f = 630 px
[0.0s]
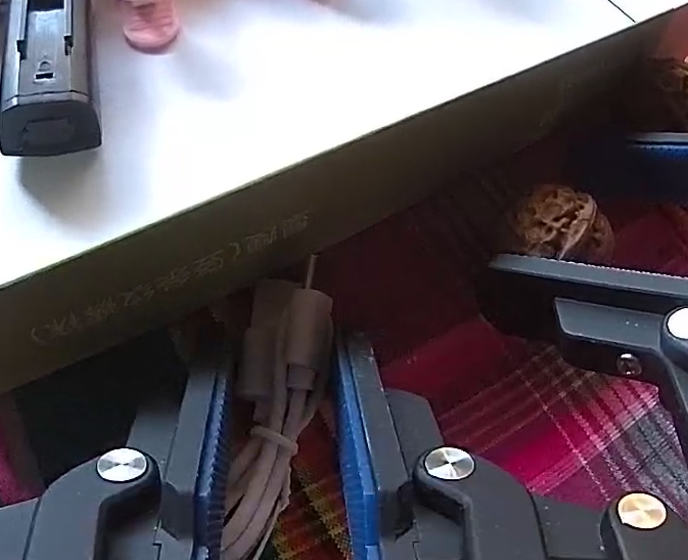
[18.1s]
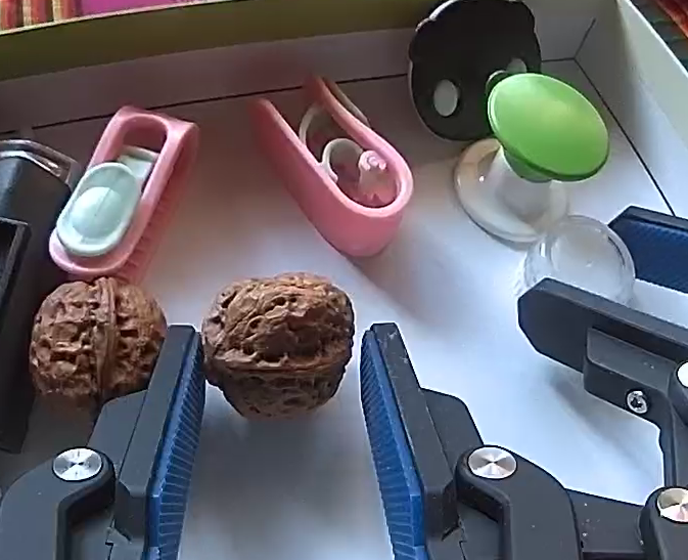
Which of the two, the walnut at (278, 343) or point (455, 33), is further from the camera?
point (455, 33)
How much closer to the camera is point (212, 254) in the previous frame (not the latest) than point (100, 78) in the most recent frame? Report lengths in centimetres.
2.7 cm
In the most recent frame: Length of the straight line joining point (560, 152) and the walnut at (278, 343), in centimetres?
approx. 8.1 cm
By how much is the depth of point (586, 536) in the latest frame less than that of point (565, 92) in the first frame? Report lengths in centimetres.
7.4 cm
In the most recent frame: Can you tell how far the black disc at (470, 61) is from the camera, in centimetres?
approx. 16.2 cm
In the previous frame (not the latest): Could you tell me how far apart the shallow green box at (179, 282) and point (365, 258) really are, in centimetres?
approx. 4.6 cm
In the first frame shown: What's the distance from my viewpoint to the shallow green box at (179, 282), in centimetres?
approx. 11.9 cm
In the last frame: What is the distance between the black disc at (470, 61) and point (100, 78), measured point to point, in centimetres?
approx. 9.8 cm
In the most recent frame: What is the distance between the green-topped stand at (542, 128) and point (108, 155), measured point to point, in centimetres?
approx. 10.1 cm
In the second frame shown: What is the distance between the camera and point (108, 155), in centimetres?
approx. 13.1 cm
